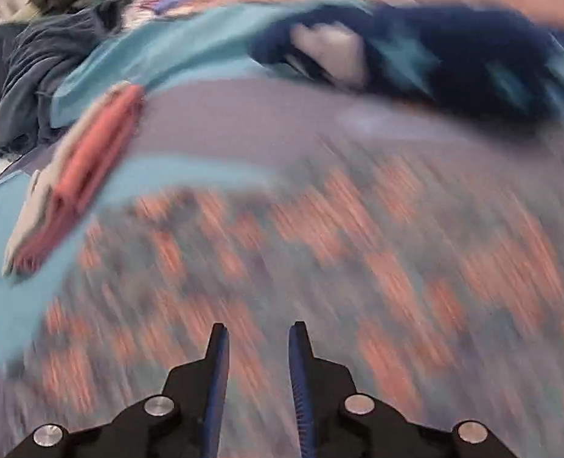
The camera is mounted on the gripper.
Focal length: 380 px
(1) The spot at pixel <201, 88> to the spot at pixel <558, 397>, how far in centimetres? Roughly is fine.
Solution: 46
(2) The spot at pixel <215, 38>: less than 80 centimetres from camera? (yes/no)
Solution: Yes.
(3) In this photo, does the spot at pixel <201, 88> lie less than 60 centimetres from the point the shot was taken from? (yes/no)
Solution: Yes.
(4) what is distance between the spot at pixel <391, 355> and the spot at pixel <215, 38>
[centimetres] Roughly is fine.
Solution: 53
(5) Find the difference in distance from the camera, the spot at pixel <406, 190> versus the spot at pixel <391, 355>. [centimetres] Roughly is fine.
Solution: 5
